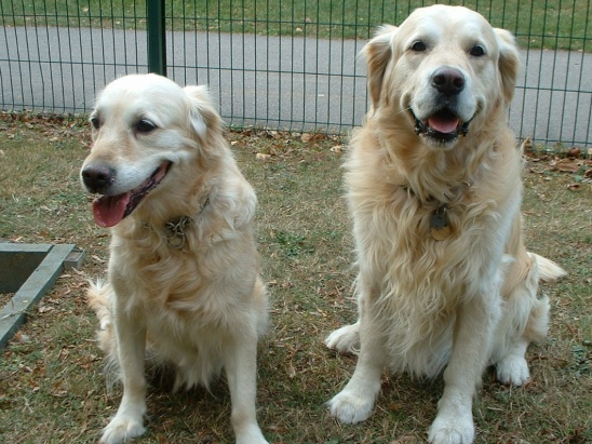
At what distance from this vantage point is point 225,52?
8949mm

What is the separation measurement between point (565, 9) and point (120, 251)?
1152 cm

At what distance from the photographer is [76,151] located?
5896mm

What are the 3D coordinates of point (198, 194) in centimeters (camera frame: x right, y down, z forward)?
(-37, -10, 265)

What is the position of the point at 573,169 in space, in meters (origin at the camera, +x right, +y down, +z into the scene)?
(2.32, -0.44, 5.86)

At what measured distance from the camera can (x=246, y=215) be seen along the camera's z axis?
9.04ft

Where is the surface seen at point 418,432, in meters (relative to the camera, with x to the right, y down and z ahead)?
(0.51, 0.87, 2.88)

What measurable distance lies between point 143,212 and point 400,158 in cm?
103

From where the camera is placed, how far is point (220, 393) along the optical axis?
10.1 feet

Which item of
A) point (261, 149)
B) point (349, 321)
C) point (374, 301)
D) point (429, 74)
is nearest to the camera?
point (429, 74)

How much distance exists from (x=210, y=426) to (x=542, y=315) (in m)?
1.65

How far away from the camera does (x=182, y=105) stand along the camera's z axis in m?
2.58

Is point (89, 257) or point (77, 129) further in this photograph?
point (77, 129)

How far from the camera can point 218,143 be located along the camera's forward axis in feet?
8.94

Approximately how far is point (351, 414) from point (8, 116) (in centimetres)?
523

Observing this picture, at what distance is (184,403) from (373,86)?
5.18 feet

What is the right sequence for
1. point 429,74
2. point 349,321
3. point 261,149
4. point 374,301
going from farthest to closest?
1. point 261,149
2. point 349,321
3. point 374,301
4. point 429,74

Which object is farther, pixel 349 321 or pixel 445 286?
pixel 349 321

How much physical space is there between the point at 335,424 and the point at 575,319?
1532 mm

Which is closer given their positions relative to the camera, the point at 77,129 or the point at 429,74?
the point at 429,74

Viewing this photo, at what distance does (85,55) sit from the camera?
894cm

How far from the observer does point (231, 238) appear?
269 centimetres

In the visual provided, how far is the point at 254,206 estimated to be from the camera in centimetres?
282
